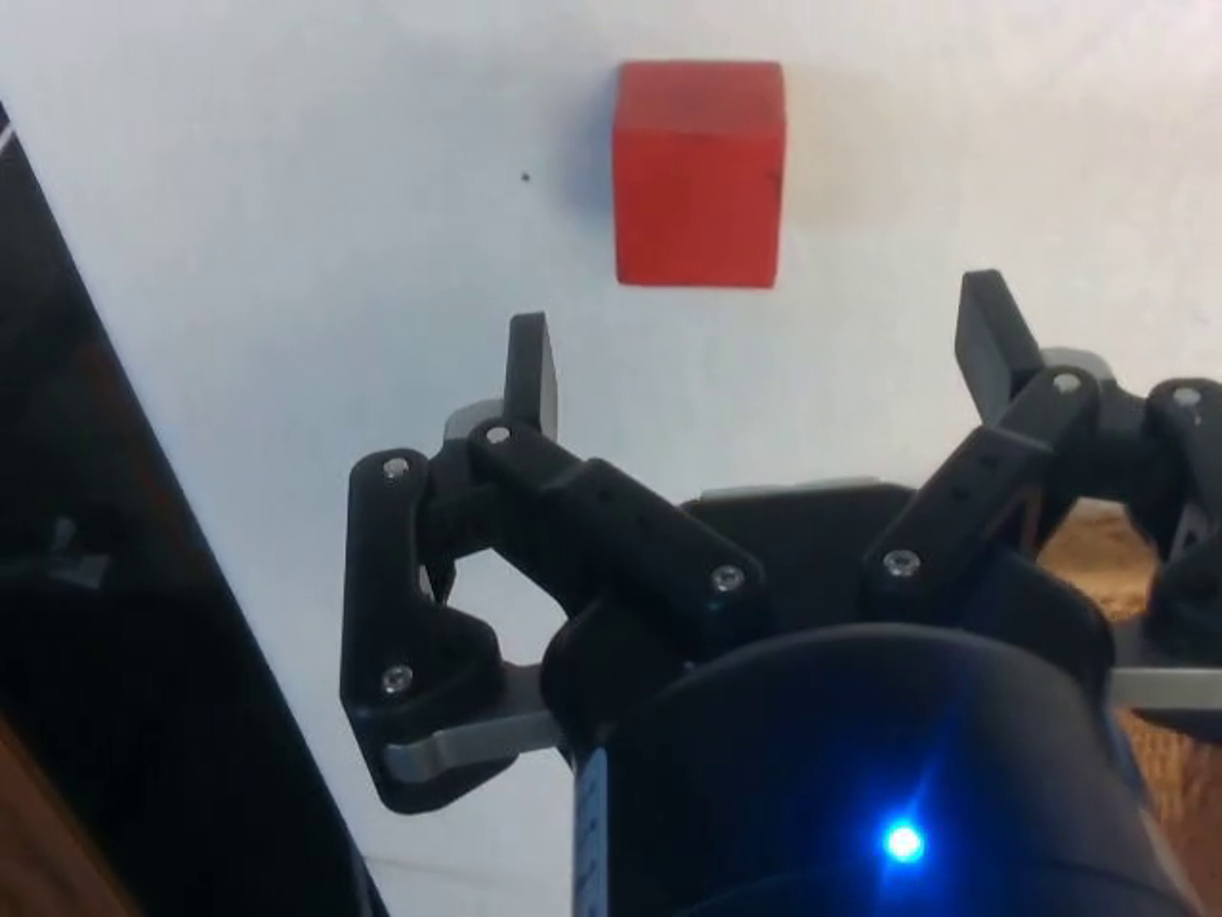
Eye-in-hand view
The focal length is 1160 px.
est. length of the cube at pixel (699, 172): 6.6 centimeters
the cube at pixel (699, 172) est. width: 4.6 centimeters
